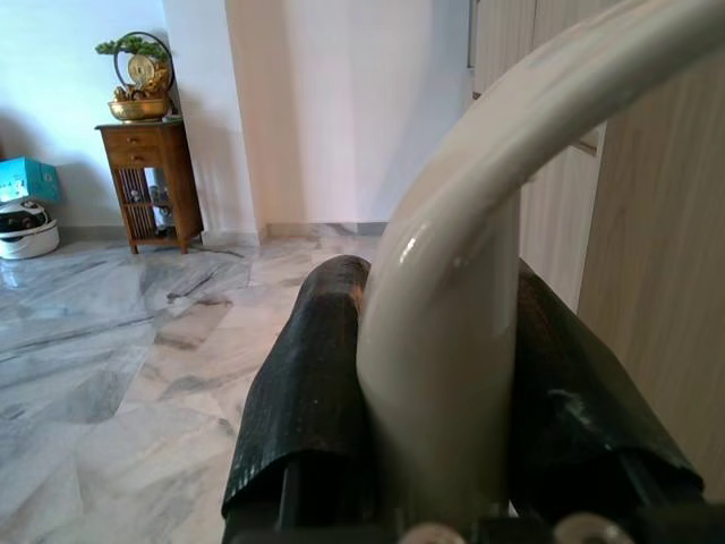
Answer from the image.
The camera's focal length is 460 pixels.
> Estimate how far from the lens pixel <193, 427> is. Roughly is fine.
47 inches
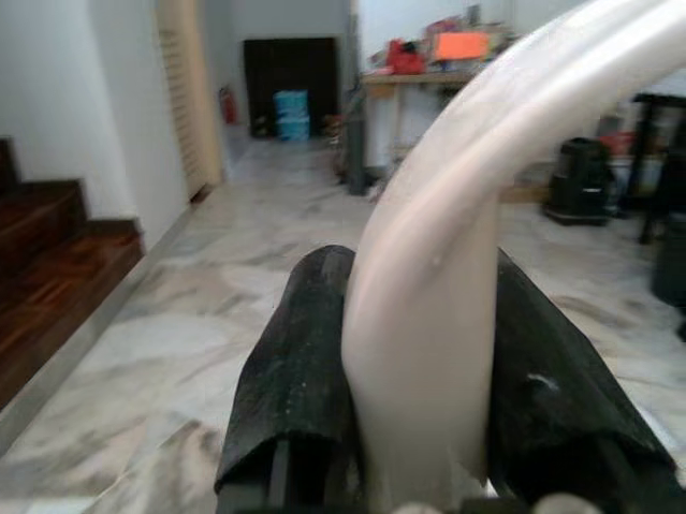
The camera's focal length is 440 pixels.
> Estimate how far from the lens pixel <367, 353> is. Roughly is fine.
2 inches
